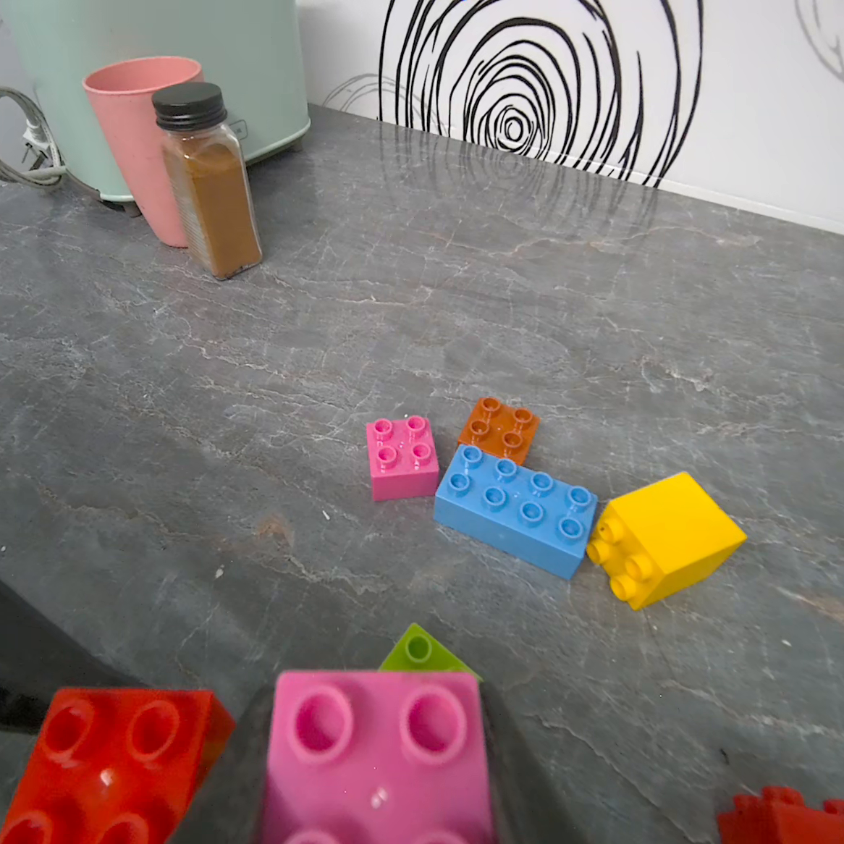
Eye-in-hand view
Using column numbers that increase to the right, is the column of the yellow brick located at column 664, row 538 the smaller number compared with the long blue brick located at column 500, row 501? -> no
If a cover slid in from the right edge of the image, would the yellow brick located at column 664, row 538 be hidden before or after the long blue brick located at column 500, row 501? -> before
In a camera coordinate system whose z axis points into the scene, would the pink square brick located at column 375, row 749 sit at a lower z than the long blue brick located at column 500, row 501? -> yes
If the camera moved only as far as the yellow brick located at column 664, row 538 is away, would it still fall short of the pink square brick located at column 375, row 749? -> no
